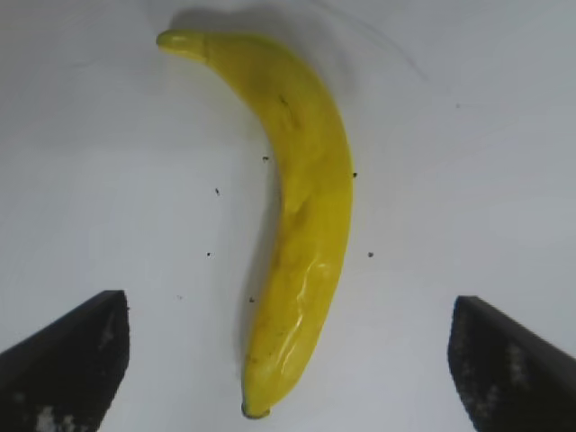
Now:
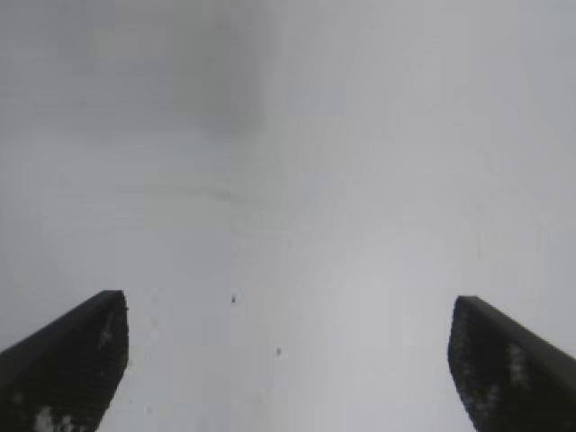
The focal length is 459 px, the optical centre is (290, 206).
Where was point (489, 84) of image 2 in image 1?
out of view
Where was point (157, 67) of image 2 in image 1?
out of view
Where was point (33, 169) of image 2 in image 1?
out of view
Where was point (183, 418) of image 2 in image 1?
[226, 241]
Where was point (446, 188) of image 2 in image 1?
out of view
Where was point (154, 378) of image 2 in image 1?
[218, 183]
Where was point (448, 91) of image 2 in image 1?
out of view
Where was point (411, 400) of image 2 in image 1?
hidden
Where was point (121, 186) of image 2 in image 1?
out of view
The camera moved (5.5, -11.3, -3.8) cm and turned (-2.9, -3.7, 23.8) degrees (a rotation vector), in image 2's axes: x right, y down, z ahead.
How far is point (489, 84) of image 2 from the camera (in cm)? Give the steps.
In image 1: out of view, so can't triangulate
Depth by eye ≈ 26.6 cm
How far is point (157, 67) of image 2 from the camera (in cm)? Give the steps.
In image 1: out of view, so can't triangulate
Depth by eye ≈ 25.4 cm
